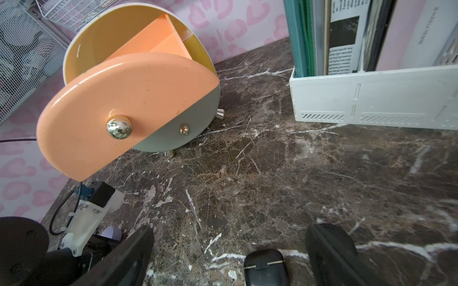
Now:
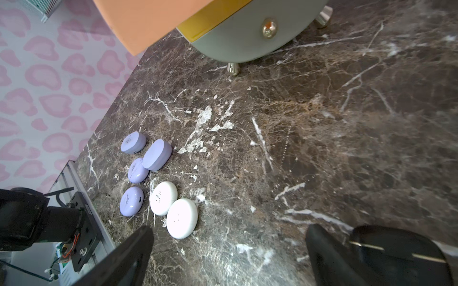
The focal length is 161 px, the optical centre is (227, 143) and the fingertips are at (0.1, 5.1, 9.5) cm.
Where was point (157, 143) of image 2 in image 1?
[107, 230]
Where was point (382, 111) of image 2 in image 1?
[255, 172]
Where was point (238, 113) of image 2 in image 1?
[176, 187]
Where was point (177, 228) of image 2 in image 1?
out of view
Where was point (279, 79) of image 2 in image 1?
[201, 157]
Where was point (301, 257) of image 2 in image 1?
out of view
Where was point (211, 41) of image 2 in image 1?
[147, 143]
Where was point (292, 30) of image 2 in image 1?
[201, 126]
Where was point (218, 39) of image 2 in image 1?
[152, 141]
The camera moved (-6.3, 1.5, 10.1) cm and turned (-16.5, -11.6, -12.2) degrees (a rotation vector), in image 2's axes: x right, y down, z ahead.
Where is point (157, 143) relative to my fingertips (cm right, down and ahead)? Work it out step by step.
Match in image 1: (107, 230)
Lens distortion: small, but non-square pixels can throw off triangulation
Depth by eye ≈ 30.7 cm
Right of the camera = (x − centre x) × depth ÷ focal length = (157 − 227) × 30.7 ÷ 161 = -13.3 cm
Down from the camera = (y − centre y) × depth ÷ focal length = (143 − 143) × 30.7 ÷ 161 = 0.0 cm
Offset = (right, down, depth) − fingertips = (-13.3, 0.0, 30.7) − (0.1, 5.1, 9.5) = (-13.4, -5.1, 21.2) cm
Between the fingers? no
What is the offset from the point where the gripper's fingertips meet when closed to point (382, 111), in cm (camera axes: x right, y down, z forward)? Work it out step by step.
Match in image 1: (255, 172)
Lens distortion: small
Corrected for the turn = (255, 172) rotated by (16.5, 11.6, 12.2) degrees = (287, 135)
Disparity in x = 287 − 382 = -95 px
Pixels from centre = 287 − 227 = 60 px
Depth = (focal length × move right − pixels from centre × move ahead) ÷ disparity = (161 × (-6.3) − 60 × 10.1) ÷ (-95) = (-1014.3 − 606) ÷ (-95) = -1620.3 ÷ (-95) = 17.1 cm
Right of the camera ≈ 16.7 cm
Down from the camera ≈ -3.2 cm
Offset = (right, down, depth) − fingertips = (16.7, -3.2, 17.1) − (0.1, 5.1, 9.5) = (16.6, -8.3, 7.6) cm
Between the fingers? no
